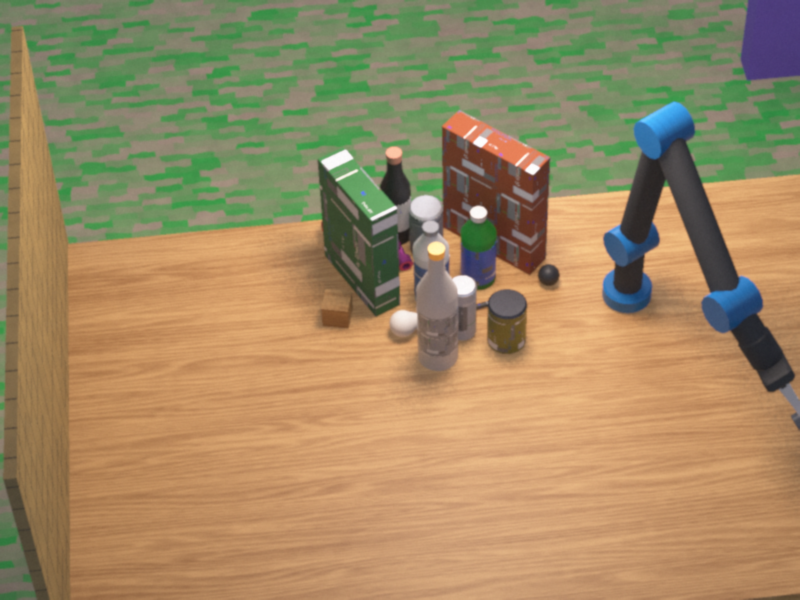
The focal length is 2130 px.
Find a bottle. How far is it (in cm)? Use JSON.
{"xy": [397, 191], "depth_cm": 408.4}
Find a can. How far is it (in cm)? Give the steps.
Pixel: (506, 321)
Endpoints: (507, 289), (507, 353)
Apparent size = 353 - 289 = 64 px
Actual size ~ 12.4 cm
Distance = focal length * actual size / apparent size = 2130 * 12.4 / 64 = 412.7 cm
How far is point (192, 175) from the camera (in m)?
5.629
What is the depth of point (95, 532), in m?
3.768
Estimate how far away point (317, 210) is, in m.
5.536
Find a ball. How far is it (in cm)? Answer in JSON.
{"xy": [548, 275], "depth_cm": 408.6}
